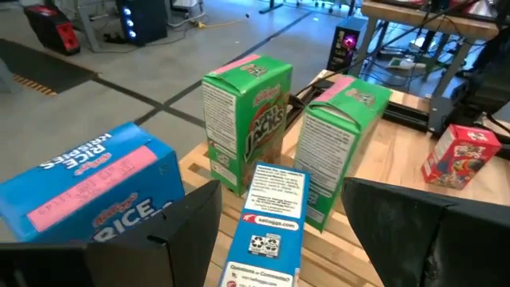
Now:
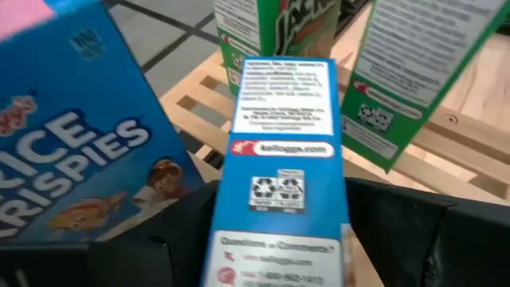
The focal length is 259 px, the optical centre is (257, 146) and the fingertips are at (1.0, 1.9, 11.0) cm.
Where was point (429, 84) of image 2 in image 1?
[331, 179]
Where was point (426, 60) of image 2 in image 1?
[328, 167]
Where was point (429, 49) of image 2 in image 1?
[328, 162]
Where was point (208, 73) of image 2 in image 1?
[194, 161]
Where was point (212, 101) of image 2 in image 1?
[196, 181]
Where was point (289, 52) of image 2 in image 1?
[254, 153]
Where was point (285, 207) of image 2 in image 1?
[267, 254]
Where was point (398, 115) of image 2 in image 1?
[320, 195]
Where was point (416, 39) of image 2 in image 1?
[321, 157]
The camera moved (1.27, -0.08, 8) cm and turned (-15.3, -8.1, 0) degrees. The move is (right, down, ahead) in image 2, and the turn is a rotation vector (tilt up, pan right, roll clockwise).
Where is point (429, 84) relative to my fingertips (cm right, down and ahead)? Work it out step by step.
In image 1: (331, 179)
Lens distortion: small
Without the rotation = (331, 179) rotated by (15.3, 8.1, 0) degrees = (373, 109)
Shift in x = 373 - 429 = -56 px
Pixels from centre = 373 - 257 = 116 px
Depth = (focal length · move right - pixels from centre · move ahead) / shift = (259 · 1.27 - 116 · 8) / (-56) = (328.93 - 928) / (-56) = -599.07 / (-56) = 10.7 cm
Right of the camera = (x - centre x) · depth / focal length = (429 - 257) · 10.7 / 259 = 7.1 cm
Down from the camera = (y - centre y) · depth / focal length = (84 - 146) · 10.7 / 259 = -2.6 cm
Offset = (right, down, depth) - fingertips = (7.1, -2.6, 10.7) - (1.0, 1.9, 11.0) = (6.1, -4.5, -0.3) cm
Between the fingers? no
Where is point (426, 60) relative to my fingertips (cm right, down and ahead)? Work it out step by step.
In image 1: (328, 167)
Lens distortion: small
Without the rotation = (328, 167) rotated by (15.3, 8.1, 0) degrees = (371, 96)
Shift in x = 371 - 426 = -55 px
Pixels from centre = 371 - 257 = 114 px
Depth = (focal length · move right - pixels from centre · move ahead) / shift = (259 · 1.27 - 114 · 8) / (-55) = (328.93 - 912) / (-55) = -583.07 / (-55) = 10.6 cm
Right of the camera = (x - centre x) · depth / focal length = (426 - 257) · 10.6 / 259 = 6.9 cm
Down from the camera = (y - centre y) · depth / focal length = (60 - 146) · 10.6 / 259 = -3.5 cm
Offset = (right, down, depth) - fingertips = (6.9, -3.5, 10.6) - (1.0, 1.9, 11.0) = (5.9, -5.4, -0.4) cm
Between the fingers? no
